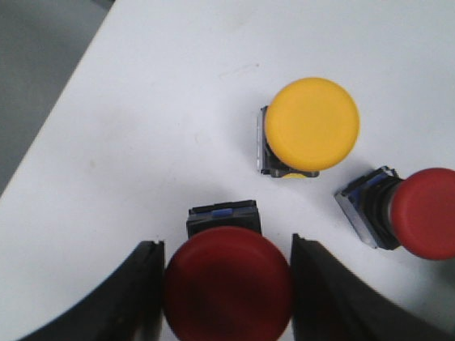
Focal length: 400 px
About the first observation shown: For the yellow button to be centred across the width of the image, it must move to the left.
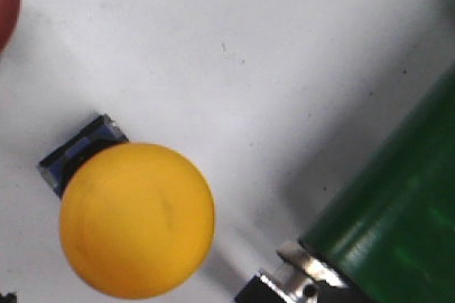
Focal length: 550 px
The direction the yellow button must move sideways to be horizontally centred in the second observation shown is right.
